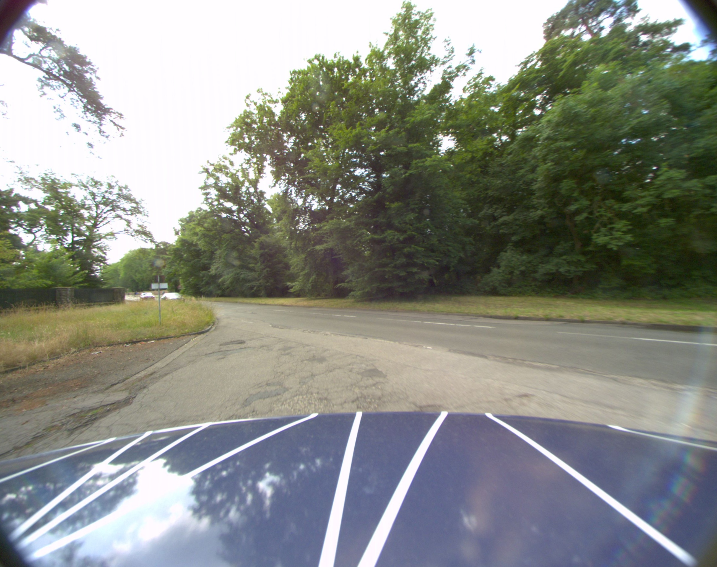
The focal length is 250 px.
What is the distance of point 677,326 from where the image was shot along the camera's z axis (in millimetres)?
7794

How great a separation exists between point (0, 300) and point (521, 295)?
33.4 metres

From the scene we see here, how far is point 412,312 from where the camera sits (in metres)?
14.0

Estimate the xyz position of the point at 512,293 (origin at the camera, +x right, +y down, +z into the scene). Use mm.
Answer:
(10631, 472, 17587)

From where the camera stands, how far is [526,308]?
41.3 feet

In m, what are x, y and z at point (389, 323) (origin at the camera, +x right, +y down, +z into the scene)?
(1.28, 1.62, 11.08)

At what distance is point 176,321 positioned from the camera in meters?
10.3

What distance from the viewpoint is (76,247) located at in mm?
29814

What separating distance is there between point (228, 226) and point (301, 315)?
2833 cm

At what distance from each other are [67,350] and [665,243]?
89.1 ft

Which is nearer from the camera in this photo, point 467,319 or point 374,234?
point 467,319

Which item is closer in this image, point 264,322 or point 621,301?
point 264,322

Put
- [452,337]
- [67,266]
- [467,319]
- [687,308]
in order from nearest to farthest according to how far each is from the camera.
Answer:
[452,337], [467,319], [687,308], [67,266]

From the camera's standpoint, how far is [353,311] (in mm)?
16917

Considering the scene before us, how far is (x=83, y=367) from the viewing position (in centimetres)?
610

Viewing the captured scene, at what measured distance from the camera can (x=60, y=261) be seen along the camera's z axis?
24.4 metres

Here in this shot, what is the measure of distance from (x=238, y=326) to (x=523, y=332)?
37.8 ft

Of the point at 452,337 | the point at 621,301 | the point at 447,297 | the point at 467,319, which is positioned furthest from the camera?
the point at 447,297

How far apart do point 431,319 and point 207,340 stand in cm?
955

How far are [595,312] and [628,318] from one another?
2159mm

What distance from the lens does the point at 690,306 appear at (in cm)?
1301

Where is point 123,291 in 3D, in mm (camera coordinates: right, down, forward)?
(-24234, 559, 25811)

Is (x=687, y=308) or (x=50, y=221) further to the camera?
(x=50, y=221)
